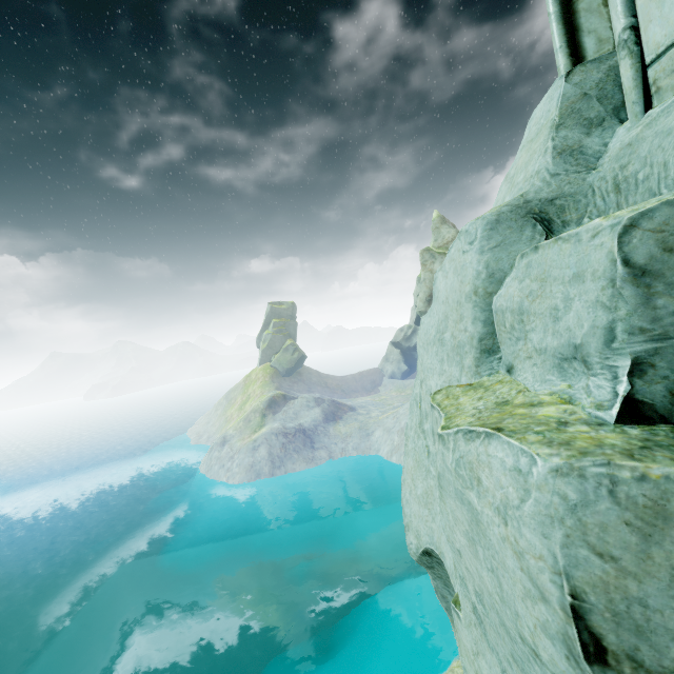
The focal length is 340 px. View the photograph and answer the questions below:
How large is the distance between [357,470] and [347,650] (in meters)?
22.9

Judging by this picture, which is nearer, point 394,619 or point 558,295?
point 558,295

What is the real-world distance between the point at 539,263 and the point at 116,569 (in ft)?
176

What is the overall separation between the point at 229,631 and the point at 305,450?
1972 cm

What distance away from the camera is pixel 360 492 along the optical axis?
1523 inches

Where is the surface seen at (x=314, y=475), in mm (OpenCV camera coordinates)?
(-2771, 16951, 41250)

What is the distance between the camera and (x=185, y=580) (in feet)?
107

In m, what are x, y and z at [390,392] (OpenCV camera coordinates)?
(10.73, 11.16, 68.00)

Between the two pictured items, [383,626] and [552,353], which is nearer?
[552,353]

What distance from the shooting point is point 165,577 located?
33.5 metres

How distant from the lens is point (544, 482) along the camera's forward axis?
768mm

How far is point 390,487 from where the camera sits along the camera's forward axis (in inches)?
1486

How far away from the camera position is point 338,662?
18.7 metres

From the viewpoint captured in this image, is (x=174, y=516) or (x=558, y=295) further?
(x=174, y=516)

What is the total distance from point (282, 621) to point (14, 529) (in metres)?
59.8

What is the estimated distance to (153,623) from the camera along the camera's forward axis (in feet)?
102

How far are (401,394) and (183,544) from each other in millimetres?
41891

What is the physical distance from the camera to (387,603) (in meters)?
21.6

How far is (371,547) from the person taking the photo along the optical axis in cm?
3036

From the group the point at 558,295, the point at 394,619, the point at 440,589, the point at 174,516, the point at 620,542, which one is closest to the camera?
the point at 620,542

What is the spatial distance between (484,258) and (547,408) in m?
0.93

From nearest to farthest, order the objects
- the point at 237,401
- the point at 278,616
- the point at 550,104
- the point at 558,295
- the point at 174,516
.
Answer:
the point at 558,295 < the point at 550,104 < the point at 278,616 < the point at 174,516 < the point at 237,401

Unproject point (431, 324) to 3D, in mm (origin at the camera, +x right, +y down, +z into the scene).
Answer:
(702, -90, 2510)
